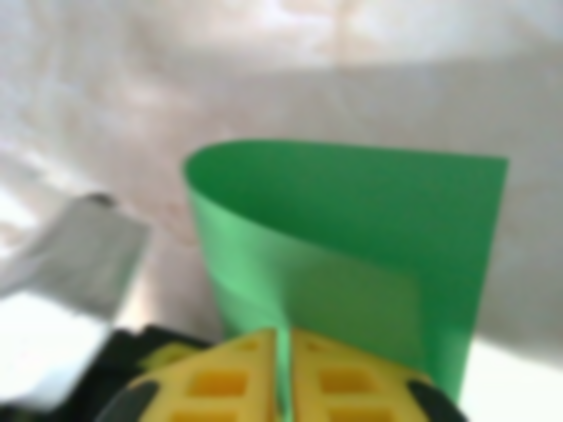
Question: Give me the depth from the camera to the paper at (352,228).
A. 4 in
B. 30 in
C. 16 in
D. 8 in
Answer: A

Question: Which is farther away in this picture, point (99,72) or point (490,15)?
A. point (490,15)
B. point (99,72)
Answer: B

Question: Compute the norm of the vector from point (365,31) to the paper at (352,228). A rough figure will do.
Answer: 2 in.

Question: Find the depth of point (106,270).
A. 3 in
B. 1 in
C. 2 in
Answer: A

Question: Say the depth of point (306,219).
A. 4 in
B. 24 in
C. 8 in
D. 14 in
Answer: A

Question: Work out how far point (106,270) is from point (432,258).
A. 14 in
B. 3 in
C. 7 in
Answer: B

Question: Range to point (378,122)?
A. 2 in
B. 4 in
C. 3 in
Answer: B

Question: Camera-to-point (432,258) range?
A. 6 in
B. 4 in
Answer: B

